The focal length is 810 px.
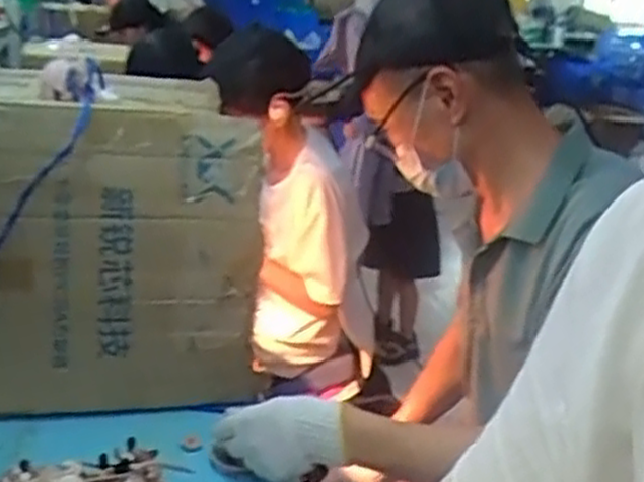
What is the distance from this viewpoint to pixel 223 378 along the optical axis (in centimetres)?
109.4

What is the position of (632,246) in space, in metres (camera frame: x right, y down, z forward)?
(0.105, 0.002, 0.279)

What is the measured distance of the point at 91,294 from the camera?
1015mm

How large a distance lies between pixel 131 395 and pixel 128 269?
6.77 inches

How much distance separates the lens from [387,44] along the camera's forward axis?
100.1 centimetres

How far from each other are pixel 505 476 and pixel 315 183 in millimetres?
1279

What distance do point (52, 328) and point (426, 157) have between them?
51.1 centimetres

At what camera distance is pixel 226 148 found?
1.047 metres

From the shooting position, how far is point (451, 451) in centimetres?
89.6

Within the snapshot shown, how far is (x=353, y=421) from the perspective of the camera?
88.9 centimetres

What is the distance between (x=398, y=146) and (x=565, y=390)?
2.380ft

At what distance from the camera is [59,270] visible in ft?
3.253

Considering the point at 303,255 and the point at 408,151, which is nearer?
the point at 408,151

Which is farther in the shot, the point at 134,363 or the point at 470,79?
the point at 134,363

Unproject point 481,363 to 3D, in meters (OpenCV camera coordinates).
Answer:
(0.195, 0.150, 1.003)

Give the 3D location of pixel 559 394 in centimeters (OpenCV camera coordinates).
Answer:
(8.8, 5.7, 30.5)

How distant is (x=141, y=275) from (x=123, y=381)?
145 mm

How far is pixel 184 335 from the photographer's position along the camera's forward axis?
1.059m

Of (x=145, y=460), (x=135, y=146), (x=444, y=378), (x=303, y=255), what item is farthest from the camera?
(x=303, y=255)

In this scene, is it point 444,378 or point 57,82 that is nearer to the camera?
point 57,82

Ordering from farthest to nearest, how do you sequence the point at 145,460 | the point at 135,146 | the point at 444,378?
the point at 444,378 > the point at 135,146 > the point at 145,460

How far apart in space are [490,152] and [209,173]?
0.355 meters

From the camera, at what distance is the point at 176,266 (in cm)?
101.8
